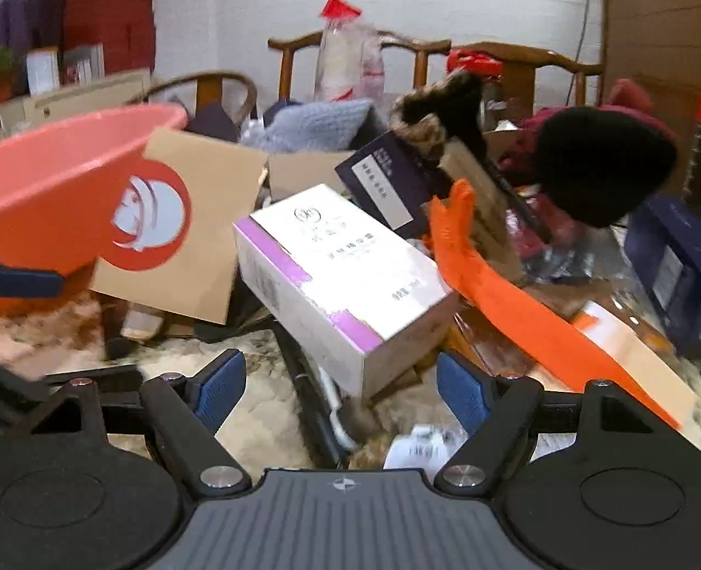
1. What depth does the camera see pixel (569, 200) at? A rough figure will do.
190 mm
2. What depth does the camera see pixel (416, 269) at? A rough figure will do.
198 mm
3. Along the viewing direction, how far away is pixel (593, 48)? A rough figure will do.
1040 mm
4. Which of pixel (72, 79) and pixel (470, 78) is at the greater distance from the camera?
pixel (72, 79)
